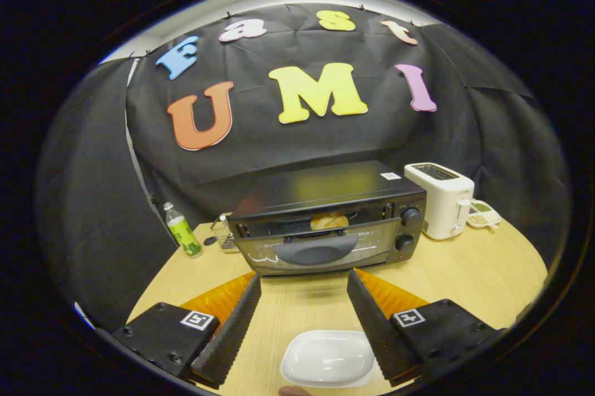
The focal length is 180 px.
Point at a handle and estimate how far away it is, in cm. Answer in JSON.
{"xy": [317, 252], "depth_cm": 22.6}
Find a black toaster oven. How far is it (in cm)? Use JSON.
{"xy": [354, 194], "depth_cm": 26.3}
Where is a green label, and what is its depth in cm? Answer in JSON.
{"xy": [180, 229], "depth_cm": 42.6}
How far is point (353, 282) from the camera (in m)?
0.128
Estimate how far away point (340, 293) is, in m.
0.299
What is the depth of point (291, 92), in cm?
55.3
